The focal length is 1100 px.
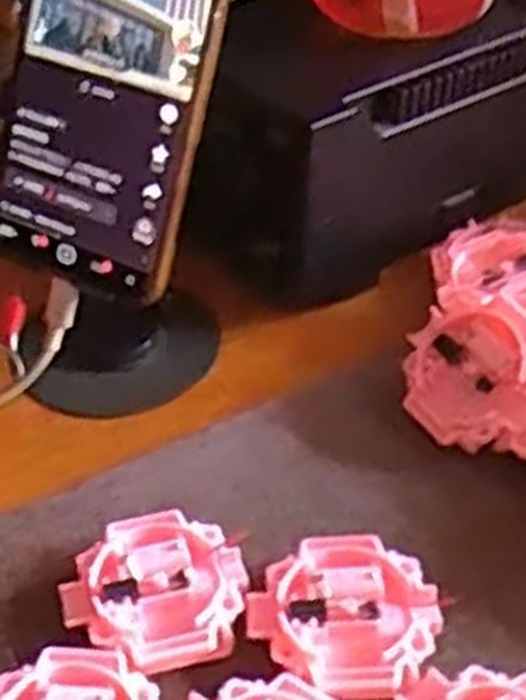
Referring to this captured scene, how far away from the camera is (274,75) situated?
47.1 cm

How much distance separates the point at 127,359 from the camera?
0.435 m

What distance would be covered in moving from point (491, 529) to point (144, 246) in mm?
151

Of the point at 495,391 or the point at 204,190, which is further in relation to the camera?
the point at 204,190

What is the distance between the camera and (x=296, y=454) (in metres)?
0.394

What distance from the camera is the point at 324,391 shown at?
1.377 ft

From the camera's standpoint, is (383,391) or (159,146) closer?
(159,146)

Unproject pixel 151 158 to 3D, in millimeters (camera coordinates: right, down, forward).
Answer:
(-37, -63, 362)

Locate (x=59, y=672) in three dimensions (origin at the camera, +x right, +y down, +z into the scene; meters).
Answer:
(-0.058, 0.092, 0.311)

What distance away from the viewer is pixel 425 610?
1.074 feet

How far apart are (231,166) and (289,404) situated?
0.108 m

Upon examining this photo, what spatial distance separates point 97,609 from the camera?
0.328 m

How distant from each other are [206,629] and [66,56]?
195 millimetres

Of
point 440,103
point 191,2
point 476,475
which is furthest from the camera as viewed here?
point 440,103

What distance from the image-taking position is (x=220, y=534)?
1.153 ft

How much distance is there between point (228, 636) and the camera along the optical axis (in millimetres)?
327

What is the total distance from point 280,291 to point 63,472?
0.373ft

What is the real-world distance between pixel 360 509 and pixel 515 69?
201 millimetres

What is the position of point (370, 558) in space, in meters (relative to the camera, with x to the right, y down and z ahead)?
(0.033, 0.064, 0.340)

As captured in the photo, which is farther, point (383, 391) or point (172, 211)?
point (383, 391)

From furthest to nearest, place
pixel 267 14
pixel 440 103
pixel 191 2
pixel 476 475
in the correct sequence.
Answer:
pixel 267 14
pixel 440 103
pixel 476 475
pixel 191 2

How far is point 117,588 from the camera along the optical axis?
0.332 metres

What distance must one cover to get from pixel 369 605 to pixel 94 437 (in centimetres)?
13.2
